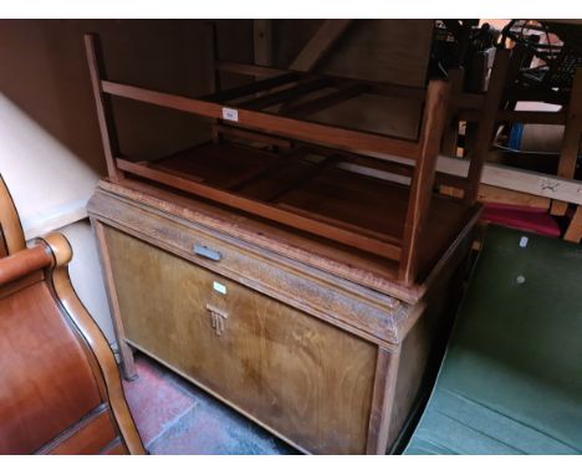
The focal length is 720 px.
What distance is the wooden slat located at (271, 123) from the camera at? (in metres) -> 1.553 metres.
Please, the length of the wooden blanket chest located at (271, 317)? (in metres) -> 0.884 metres.
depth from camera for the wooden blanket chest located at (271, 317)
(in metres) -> 1.719 metres.
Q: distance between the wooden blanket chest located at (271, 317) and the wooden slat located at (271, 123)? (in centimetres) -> 47.0 centimetres.
